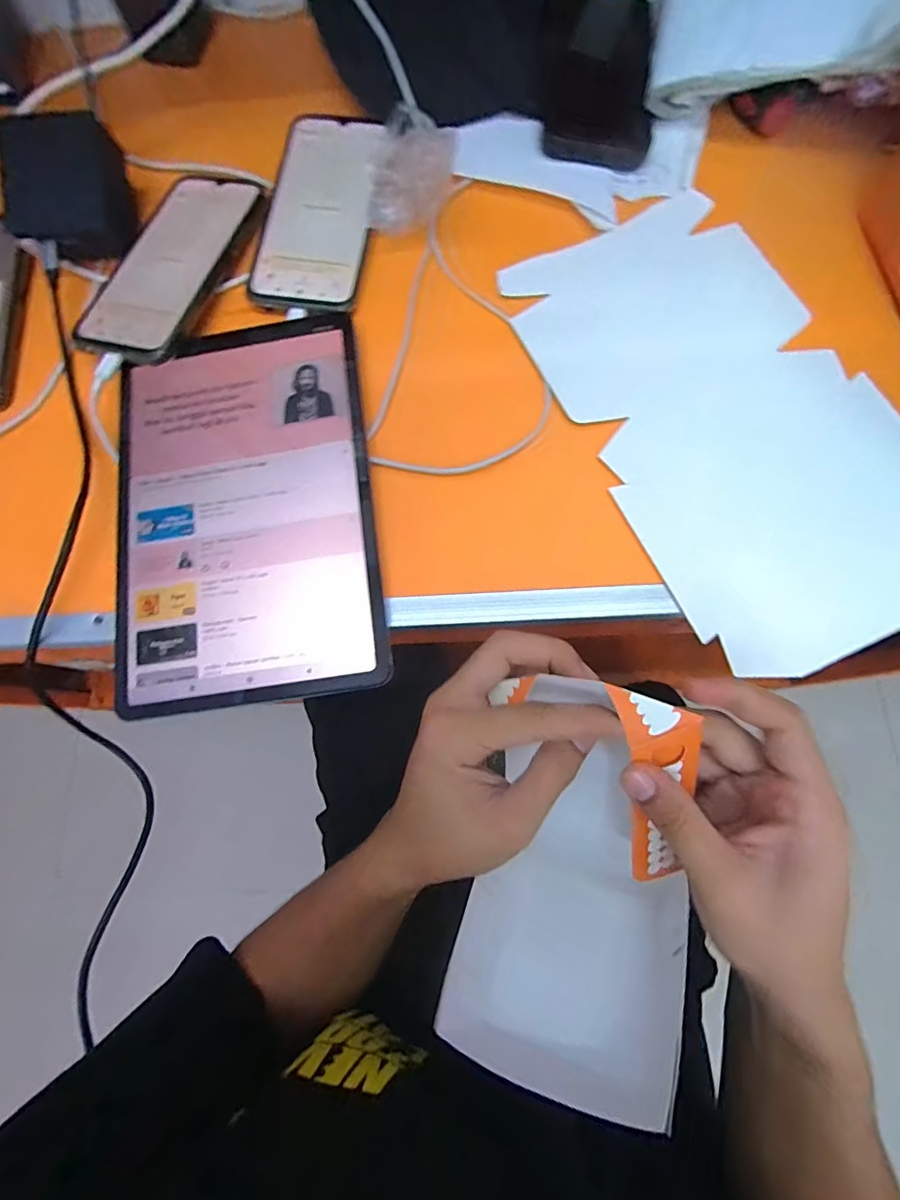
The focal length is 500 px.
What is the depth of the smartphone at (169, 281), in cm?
35.6
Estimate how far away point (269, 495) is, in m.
0.309
